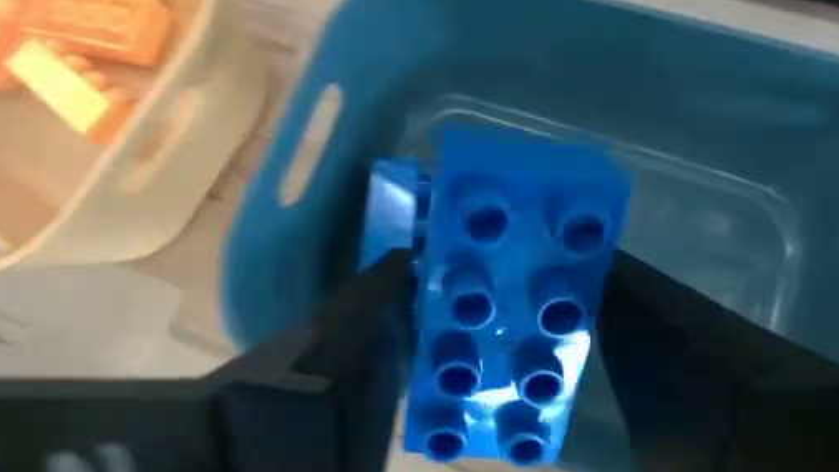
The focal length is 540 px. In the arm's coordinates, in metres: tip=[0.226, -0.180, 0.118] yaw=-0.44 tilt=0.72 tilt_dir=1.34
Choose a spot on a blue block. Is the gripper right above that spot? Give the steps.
Blue block: at (506, 292)
Spot straight below the gripper: (503, 270)
Offset right in the picture ≈ 0.002 m
Offset up in the picture ≈ -0.007 m
Picture right, in the arm's axes = (cos(yaw), sin(yaw)) = (cos(-0.44), sin(-0.44)) = (0.905, -0.426)
Picture up, in the arm's axes = (-sin(yaw), cos(yaw)) = (0.426, 0.905)
Move = offset right × picture right + offset up × picture up = 0.002 × (0.905, -0.426) + (-0.007) × (0.426, 0.905) = (-0.001, -0.007) m
Target = tip + move = (0.226, -0.180) + (-0.001, -0.007) = (0.225, -0.187) m
Distance to move = √((-0.001)² + (-0.007)²) = 0.007 m
Lined up (within 0.02 m)? 0.007 < 0.02, so yes
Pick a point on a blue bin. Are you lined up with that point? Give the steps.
Blue bin: at (642, 37)
Spot straight below the gripper: (503, 270)
Offset right in the picture ≈ 0.045 m
Offset up in the picture ≈ 0.090 m
Picture right, in the arm's axes = (cos(yaw), sin(yaw)) = (cos(-0.44), sin(-0.44)) = (0.905, -0.426)
Picture up, in the arm's axes = (-sin(yaw), cos(yaw)) = (0.426, 0.905)
Move = offset right × picture right + offset up × picture up = 0.045 × (0.905, -0.426) + 0.090 × (0.426, 0.905) = (0.079, 0.062) m
Target = tip + move = (0.226, -0.180) + (0.079, 0.062) = (0.305, -0.118) m
Distance to move = √(0.079² + 0.062²) = 0.100 m
Lined up (within 0.02 m)? 0.100 ≥ 0.02, so no
